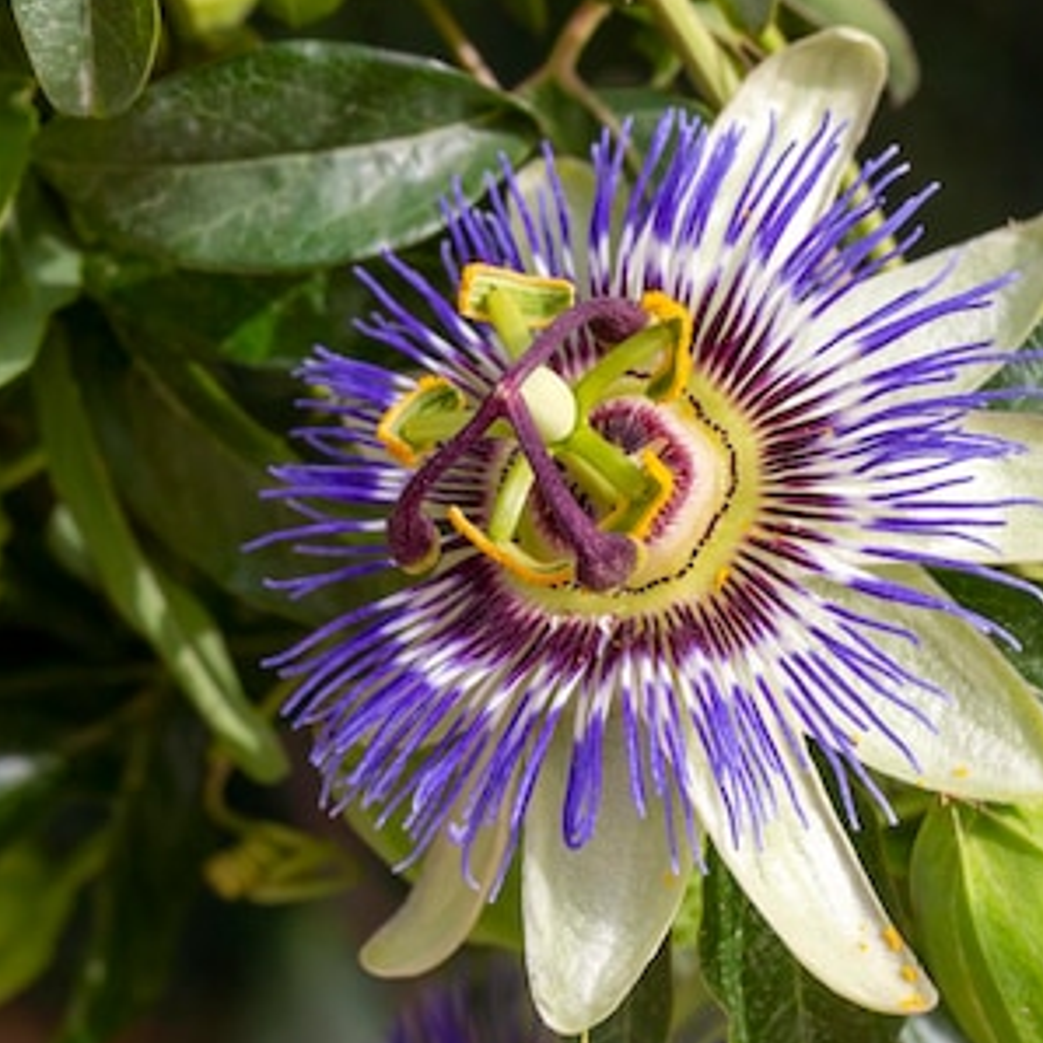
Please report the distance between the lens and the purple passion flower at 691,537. 32.0 centimeters.
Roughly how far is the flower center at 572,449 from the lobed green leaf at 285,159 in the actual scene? 3.2 centimeters.
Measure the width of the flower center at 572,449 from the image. 2.8 centimeters.
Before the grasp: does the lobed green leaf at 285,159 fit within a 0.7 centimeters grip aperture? Nope.
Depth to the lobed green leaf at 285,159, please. 31.2 centimeters.
